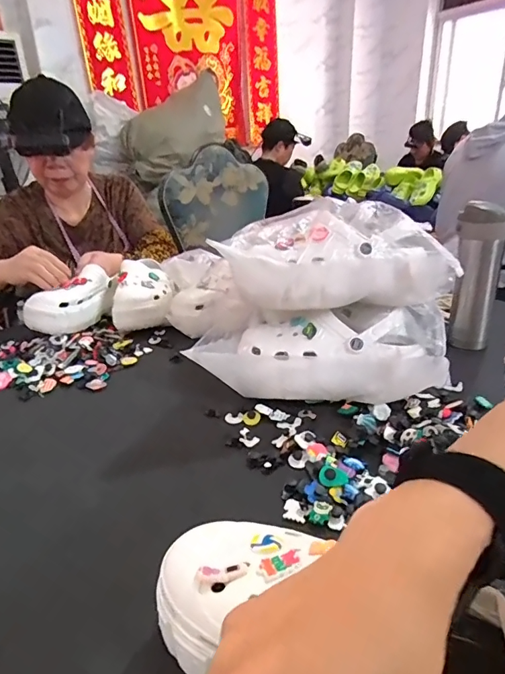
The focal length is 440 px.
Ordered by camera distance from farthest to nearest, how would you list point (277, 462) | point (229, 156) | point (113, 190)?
point (229, 156), point (113, 190), point (277, 462)

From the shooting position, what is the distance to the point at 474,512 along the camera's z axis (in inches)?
7.09

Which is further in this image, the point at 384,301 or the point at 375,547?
the point at 384,301

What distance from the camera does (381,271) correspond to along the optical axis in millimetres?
550

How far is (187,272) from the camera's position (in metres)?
0.832

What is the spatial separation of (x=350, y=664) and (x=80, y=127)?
1078 millimetres

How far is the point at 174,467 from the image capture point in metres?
0.518

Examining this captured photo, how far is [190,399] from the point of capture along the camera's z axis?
0.635 metres

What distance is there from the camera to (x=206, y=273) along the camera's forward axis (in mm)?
839

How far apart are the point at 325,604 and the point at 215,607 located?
0.406 ft

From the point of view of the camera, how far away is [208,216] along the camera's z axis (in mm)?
1577

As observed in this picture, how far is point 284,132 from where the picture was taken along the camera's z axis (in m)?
2.260

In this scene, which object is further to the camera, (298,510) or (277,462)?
(277,462)

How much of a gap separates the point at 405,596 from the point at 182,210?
1506 mm

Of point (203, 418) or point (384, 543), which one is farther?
point (203, 418)

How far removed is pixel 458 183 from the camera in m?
1.452

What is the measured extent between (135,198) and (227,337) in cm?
67.6

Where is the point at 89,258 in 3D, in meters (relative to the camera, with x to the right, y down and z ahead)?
(-0.324, -0.156, 0.872)

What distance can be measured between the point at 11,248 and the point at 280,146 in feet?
5.550

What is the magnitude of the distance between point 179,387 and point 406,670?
54.4cm

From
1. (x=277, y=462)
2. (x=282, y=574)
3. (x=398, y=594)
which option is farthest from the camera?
(x=277, y=462)

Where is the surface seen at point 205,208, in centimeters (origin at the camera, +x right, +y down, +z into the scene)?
(-16.9, -45.6, 156.4)

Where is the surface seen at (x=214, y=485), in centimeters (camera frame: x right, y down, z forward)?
(-4.2, 16.4, 48.4)
